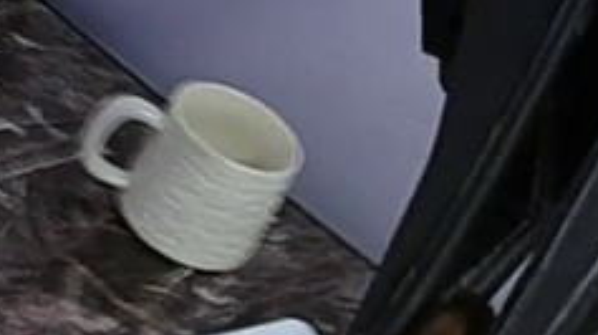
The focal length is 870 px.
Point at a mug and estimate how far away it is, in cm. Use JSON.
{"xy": [208, 180], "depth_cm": 52.2}
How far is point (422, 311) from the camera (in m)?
0.125
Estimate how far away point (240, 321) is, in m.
0.543
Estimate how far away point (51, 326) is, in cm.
45.0
